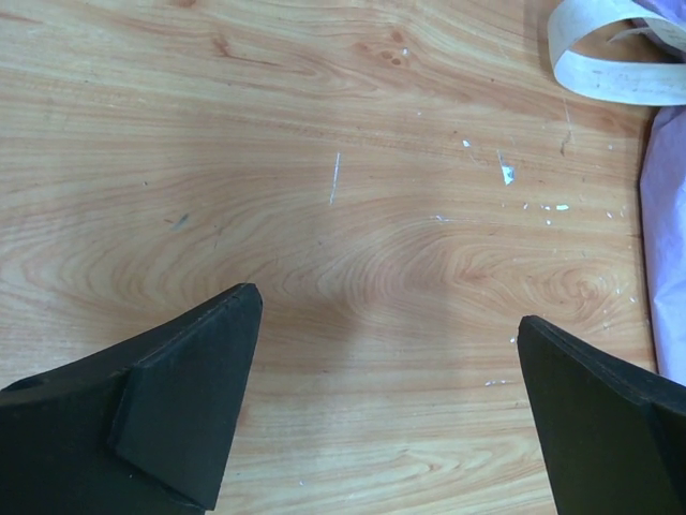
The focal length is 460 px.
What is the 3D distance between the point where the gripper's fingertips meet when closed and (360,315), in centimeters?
5.4

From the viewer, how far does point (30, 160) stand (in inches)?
6.34

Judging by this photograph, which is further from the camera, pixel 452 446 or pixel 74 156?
pixel 452 446

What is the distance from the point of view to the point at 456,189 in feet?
0.720

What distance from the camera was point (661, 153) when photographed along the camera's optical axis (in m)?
0.248

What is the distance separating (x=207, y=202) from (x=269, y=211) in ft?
0.077

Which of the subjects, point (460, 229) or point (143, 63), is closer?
point (143, 63)

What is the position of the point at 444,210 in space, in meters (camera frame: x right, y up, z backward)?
(0.049, 0.022, -0.217)

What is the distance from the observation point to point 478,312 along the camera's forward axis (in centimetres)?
22.4

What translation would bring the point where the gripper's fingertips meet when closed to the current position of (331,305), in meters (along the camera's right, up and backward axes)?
(-0.018, 0.000, -0.049)

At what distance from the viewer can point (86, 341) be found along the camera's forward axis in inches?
6.54

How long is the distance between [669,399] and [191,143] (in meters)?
0.167

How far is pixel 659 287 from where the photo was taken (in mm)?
252

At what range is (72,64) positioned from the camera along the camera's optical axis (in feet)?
0.543

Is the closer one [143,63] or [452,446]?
[143,63]

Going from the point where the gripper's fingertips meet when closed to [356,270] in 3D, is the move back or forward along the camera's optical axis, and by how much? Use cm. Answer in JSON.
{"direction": "forward", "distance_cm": 5.3}

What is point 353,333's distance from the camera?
0.658ft

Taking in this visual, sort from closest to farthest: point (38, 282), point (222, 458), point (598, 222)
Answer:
1. point (222, 458)
2. point (38, 282)
3. point (598, 222)

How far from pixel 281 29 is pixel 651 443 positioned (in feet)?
0.615

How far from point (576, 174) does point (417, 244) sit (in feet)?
0.360

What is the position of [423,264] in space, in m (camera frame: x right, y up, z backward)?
(0.038, -0.003, -0.213)

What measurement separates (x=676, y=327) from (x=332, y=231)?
21.2 centimetres

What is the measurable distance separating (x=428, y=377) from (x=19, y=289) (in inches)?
6.35

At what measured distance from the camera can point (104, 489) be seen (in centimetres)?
7.5

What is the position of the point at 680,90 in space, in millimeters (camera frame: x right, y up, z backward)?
(188, 93, -240)

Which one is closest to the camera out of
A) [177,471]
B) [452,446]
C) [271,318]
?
[177,471]

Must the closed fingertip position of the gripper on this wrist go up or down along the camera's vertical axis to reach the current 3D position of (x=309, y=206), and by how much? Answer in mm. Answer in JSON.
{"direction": "up", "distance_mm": 41}
